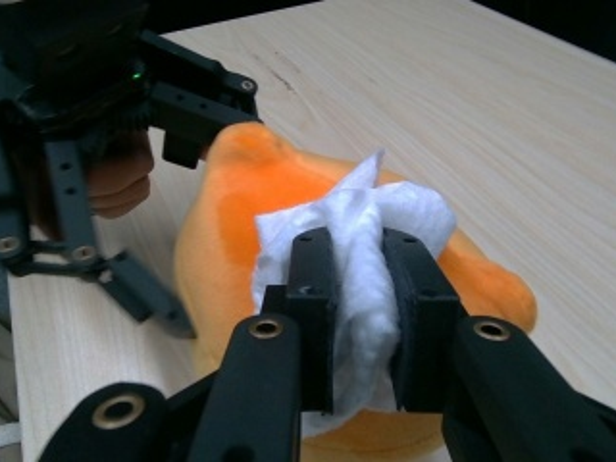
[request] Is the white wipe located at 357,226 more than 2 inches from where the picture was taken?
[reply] yes
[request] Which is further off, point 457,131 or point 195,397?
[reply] point 457,131
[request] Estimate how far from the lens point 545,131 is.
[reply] roughly 14.3 inches
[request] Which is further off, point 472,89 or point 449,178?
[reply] point 472,89
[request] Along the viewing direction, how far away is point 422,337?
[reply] roughly 2.8 inches
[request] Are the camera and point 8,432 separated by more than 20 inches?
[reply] no
